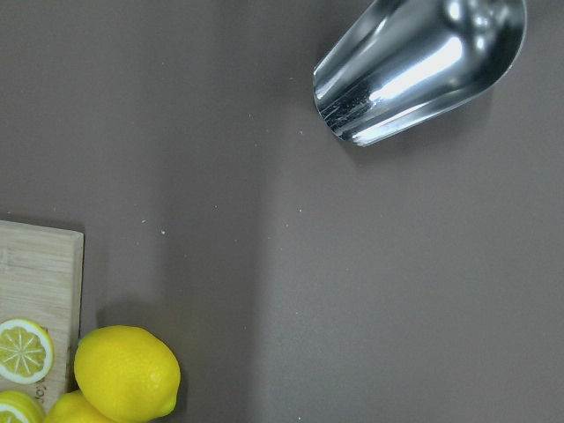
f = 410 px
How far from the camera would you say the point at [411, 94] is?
29.6 cm

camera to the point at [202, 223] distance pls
34.4 cm

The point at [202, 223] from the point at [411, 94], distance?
19.3 cm

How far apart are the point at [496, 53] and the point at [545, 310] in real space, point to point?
20.3 cm

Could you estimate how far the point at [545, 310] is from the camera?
32.3 cm

